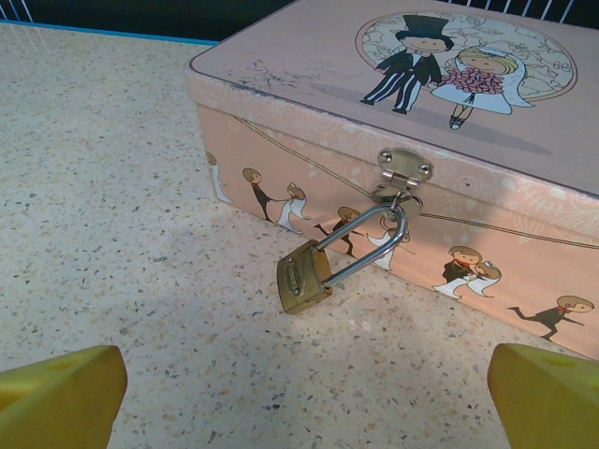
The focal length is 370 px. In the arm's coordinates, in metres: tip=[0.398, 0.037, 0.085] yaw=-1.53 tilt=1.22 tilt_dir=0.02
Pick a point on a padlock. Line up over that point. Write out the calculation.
Padlock: at (305, 277)
Going straight down, the gripper lands at: (298, 441)
Error right in the image ≈ 0.003 m
Error up in the image ≈ 0.065 m
Image right, in the arm's axes = (cos(yaw), sin(yaw)) = (cos(-1.53), sin(-1.53)) = (0.041, -0.999)
Image up, in the arm's axes = (-sin(yaw), cos(yaw)) = (0.999, 0.041)
Move = error right × image right + error up × image up = 0.003 × (0.041, -0.999) + 0.065 × (0.999, 0.041) = (0.065, 0.000) m
New position = tip + move = (0.398, 0.037) + (0.065, 0.000) = (0.463, 0.037) m
Distance to move = √(0.065² + 0.000²) = 0.065 m
Already lined up (within 0.02 m)? 0.065 ≥ 0.02, so no
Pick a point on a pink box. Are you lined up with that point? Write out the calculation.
Pink box: at (281, 159)
Going straight down, the gripper lands at: (298, 441)
Error right in the image ≈ -0.010 m
Error up in the image ≈ 0.110 m
Image right, in the arm's axes = (cos(yaw), sin(yaw)) = (cos(-1.53), sin(-1.53)) = (0.041, -0.999)
Image up, in the arm's axes = (-sin(yaw), cos(yaw)) = (0.999, 0.041)
Move = error right × image right + error up × image up = -0.010 × (0.041, -0.999) + 0.110 × (0.999, 0.041) = (0.109, 0.015) m
New position = tip + move = (0.398, 0.037) + (0.109, 0.015) = (0.507, 0.052) m
Distance to move = √(0.109² + 0.015²) = 0.110 m
Lined up (within 0.02 m)? 0.110 ≥ 0.02, so no
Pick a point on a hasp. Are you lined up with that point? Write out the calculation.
Hasp: at (404, 168)
Going straight down, the gripper lands at: (298, 441)
Error right in the image ≈ 0.041 m
Error up in the image ≈ 0.080 m
Image right, in the arm's axes = (cos(yaw), sin(yaw)) = (cos(-1.53), sin(-1.53)) = (0.041, -0.999)
Image up, in the arm's axes = (-sin(yaw), cos(yaw)) = (0.999, 0.041)
Move = error right × image right + error up × image up = 0.041 × (0.041, -0.999) + 0.080 × (0.999, 0.041) = (0.082, -0.038) m
New position = tip + move = (0.398, 0.037) + (0.082, -0.038) = (0.480, -0.001) m
Distance to move = √(0.082² + (-0.038)²) = 0.090 m
Lined up (within 0.02 m)? 0.090 ≥ 0.02, so no
